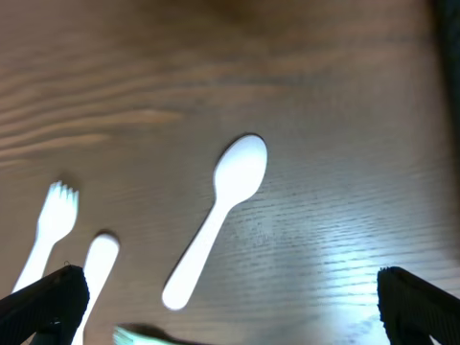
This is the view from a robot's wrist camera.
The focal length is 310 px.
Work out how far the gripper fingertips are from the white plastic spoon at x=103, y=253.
~19.7 cm
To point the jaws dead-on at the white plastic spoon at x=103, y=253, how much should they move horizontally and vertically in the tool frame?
left by 10.4 cm / down by 10.3 cm
